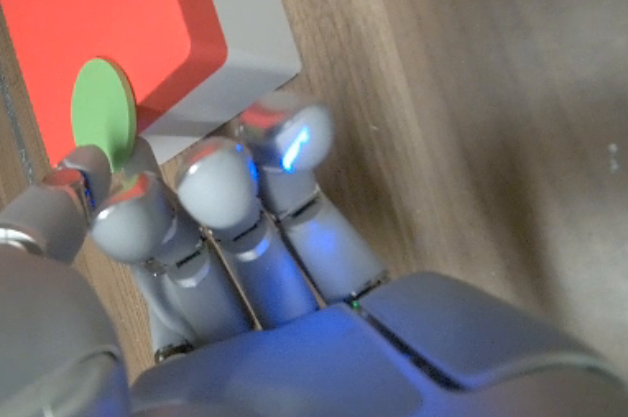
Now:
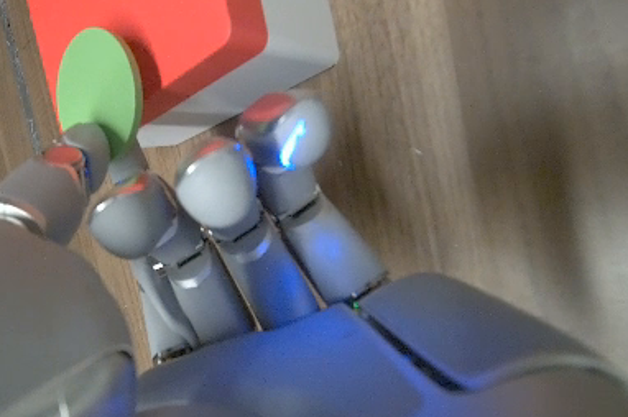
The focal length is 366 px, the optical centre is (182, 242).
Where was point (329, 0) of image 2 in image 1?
[281, 2]
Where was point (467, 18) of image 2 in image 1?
[402, 2]
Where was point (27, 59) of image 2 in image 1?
[16, 93]
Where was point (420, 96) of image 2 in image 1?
[369, 76]
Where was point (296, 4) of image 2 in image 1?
[248, 4]
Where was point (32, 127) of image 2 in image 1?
[23, 156]
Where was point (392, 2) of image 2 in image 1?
out of view
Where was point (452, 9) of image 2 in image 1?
out of view
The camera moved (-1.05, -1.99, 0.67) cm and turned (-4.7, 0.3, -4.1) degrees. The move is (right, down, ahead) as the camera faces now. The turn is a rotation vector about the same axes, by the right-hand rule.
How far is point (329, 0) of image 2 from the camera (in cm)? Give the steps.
In image 1: (281, 2)
Lens distortion: small, but non-square pixels can throw off triangulation
Depth ≈ 17.0 cm
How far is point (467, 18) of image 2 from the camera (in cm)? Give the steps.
In image 1: (402, 2)
Lens distortion: small, but non-square pixels can throw off triangulation
Depth ≈ 14.0 cm
